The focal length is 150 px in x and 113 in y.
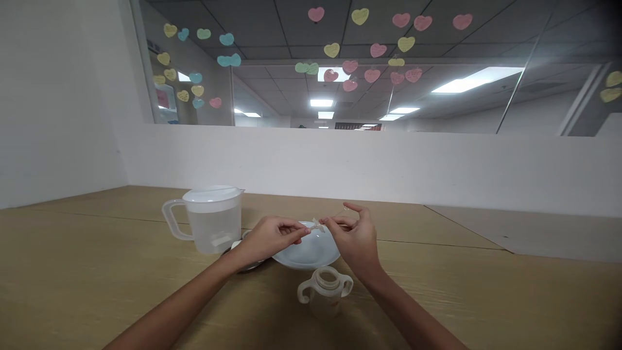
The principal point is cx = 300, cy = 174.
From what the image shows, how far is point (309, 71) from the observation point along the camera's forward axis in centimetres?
75.4

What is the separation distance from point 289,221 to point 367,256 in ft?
0.404

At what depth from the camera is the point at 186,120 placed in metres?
1.876

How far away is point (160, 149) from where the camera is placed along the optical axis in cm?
110.8

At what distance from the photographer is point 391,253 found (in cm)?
46.7

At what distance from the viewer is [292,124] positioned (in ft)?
17.335

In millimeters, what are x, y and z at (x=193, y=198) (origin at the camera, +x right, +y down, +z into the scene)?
(-263, 78, 382)

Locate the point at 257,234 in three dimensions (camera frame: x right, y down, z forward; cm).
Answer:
(-6.2, 11.5, 22.5)

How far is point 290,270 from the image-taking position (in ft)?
1.179

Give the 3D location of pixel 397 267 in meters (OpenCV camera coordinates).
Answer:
(0.256, 0.326, 0.409)

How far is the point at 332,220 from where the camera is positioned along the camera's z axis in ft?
0.829

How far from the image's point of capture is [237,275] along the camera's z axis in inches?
14.01

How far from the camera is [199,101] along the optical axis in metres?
0.910
